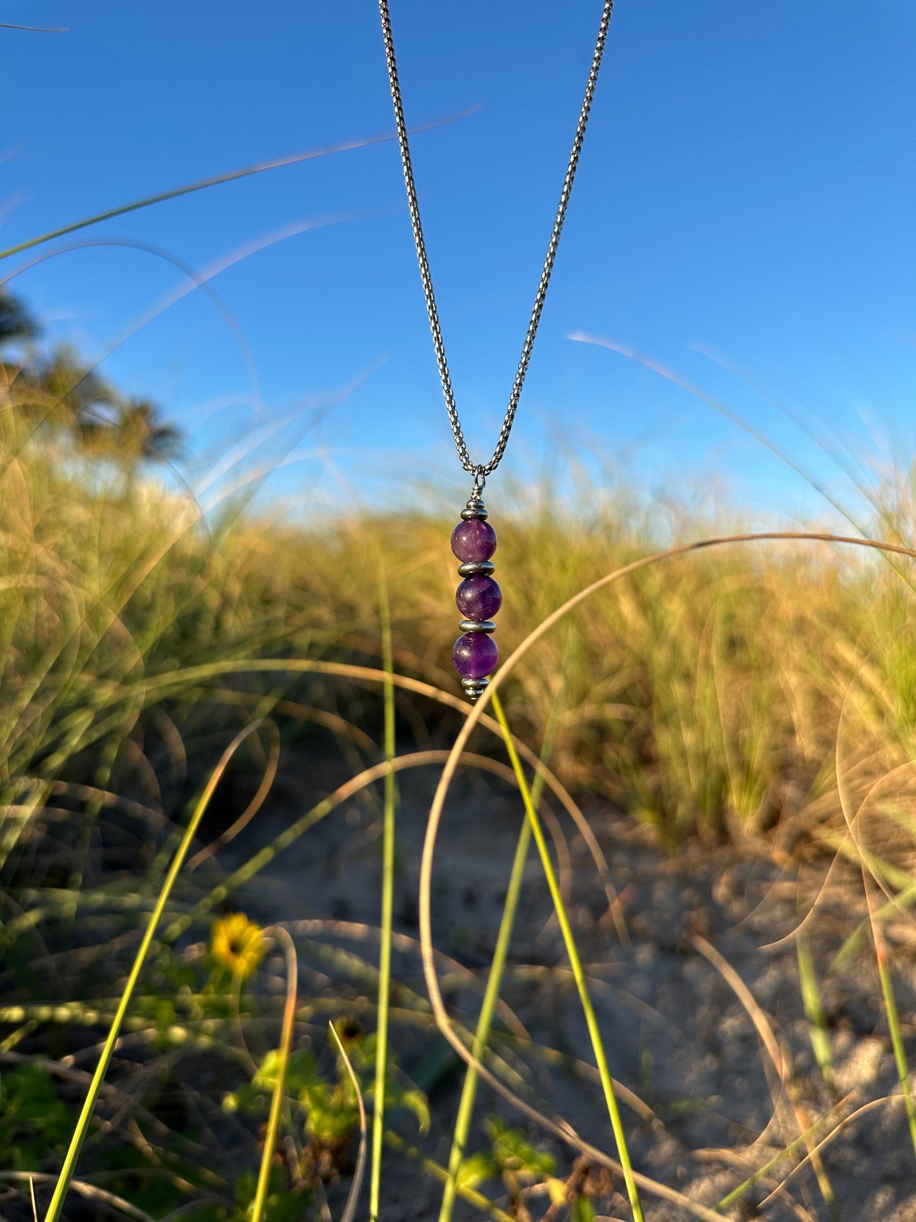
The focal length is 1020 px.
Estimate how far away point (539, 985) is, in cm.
58.2
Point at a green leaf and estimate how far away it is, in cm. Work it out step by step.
Location: (518, 1151)
Endpoints: (486, 1124), (549, 1174)
Span in the image = sqrt((549 - 486)^2 + (1174 - 1124)^2) = 80 px
True span: about 3.3 cm
Distance from the camera = focal length * true span / span in the image = 1020 * 3.3 / 80 = 42.1 cm
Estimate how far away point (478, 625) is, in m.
0.385
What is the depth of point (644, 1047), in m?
0.545
